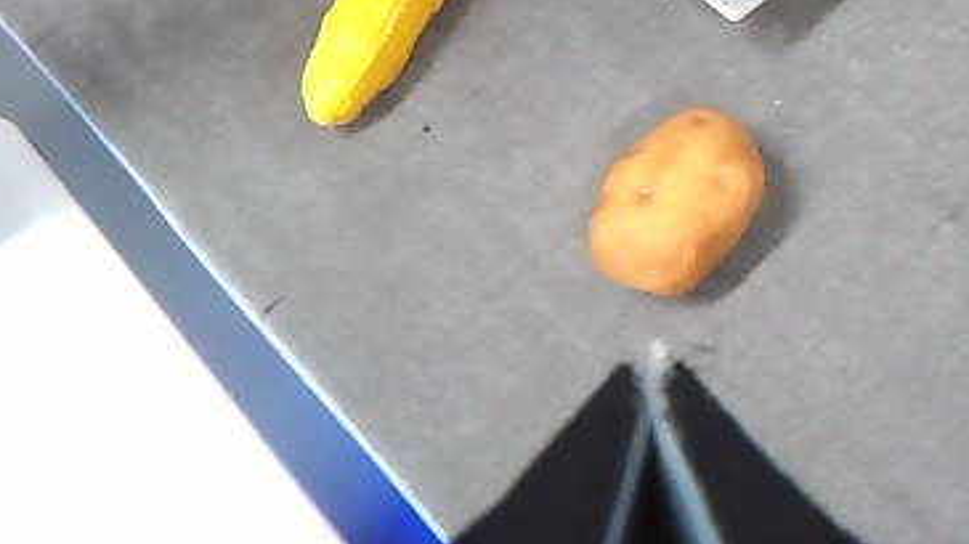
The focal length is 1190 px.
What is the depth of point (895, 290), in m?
0.524
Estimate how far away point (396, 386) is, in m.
0.522
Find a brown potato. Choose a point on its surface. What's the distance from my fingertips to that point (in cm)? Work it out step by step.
Where the fingertips would meet: pixel (654, 392), depth ≈ 13.4 cm
Brown potato: pixel (678, 203), depth ≈ 49.7 cm
Ahead = object depth - fingertip depth = 49.7 - 13.4 = 36.3 cm
Right of the fingertips ≈ 1.0 cm
Down from the fingertips ≈ -0.8 cm
Total distance = √(ahead² + right² + down²) = √(36.3² + 1.0² + (-0.8)²) = 36.3 cm
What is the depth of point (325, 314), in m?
0.542
